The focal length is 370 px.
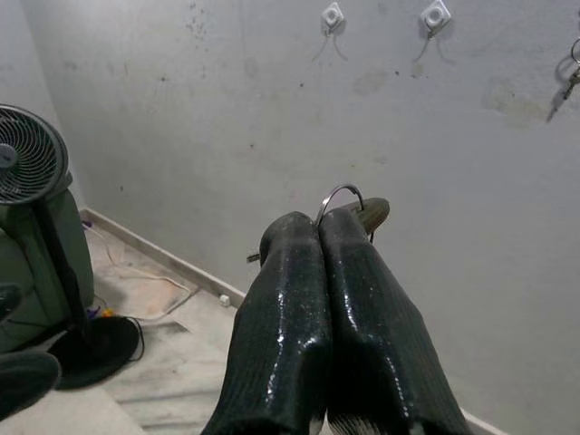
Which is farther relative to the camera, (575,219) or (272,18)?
(272,18)

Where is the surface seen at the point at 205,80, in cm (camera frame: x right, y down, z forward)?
(-24.5, -38.4, 106.9)

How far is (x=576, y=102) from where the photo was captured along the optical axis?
577 mm

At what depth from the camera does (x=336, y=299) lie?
0.063 meters

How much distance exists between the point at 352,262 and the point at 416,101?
2.430 ft

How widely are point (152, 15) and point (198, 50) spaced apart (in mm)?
221

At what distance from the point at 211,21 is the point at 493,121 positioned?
2.462 feet

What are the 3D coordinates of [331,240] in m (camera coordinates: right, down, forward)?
(0.009, 0.006, 0.080)

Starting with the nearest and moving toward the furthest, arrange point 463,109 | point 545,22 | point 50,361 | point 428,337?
1. point 428,337
2. point 50,361
3. point 545,22
4. point 463,109

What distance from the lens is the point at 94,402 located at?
1015mm

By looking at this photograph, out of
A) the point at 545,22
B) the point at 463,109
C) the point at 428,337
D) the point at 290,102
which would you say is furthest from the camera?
the point at 290,102

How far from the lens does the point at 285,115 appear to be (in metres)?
0.937

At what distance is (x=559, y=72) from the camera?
578 millimetres

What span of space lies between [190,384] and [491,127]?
101.5 centimetres

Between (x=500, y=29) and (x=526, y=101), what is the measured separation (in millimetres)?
126

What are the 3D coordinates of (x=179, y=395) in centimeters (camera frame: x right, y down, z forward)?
(-31.0, 52.3, 103.5)

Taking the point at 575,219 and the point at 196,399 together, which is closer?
the point at 575,219

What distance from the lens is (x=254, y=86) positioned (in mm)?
968

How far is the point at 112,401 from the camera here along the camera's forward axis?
1018mm

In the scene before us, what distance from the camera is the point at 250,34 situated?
92.5cm

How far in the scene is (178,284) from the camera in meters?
1.474

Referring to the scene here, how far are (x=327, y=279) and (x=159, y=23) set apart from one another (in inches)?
49.69
